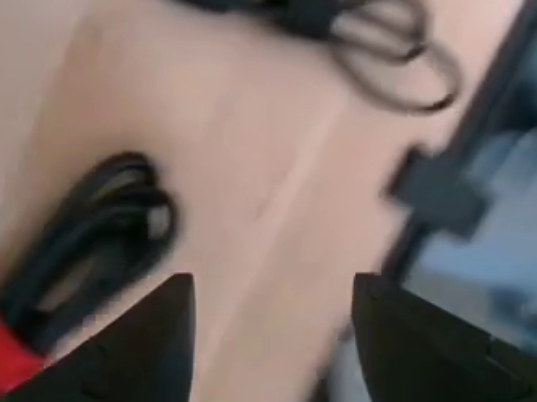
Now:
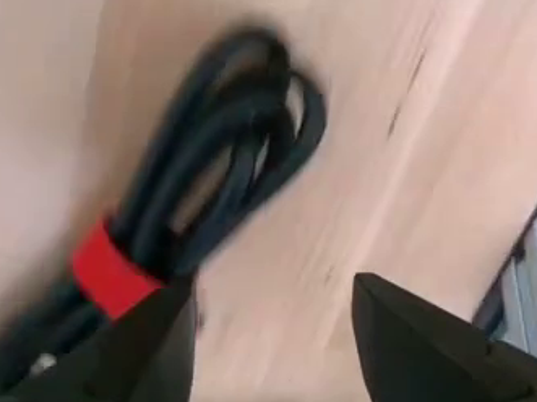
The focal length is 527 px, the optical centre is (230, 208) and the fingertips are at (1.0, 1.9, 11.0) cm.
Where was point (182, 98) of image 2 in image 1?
[75, 198]
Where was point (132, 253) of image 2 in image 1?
[7, 320]
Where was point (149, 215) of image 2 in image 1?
[26, 291]
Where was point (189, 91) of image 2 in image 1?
[81, 194]
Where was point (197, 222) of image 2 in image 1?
[66, 301]
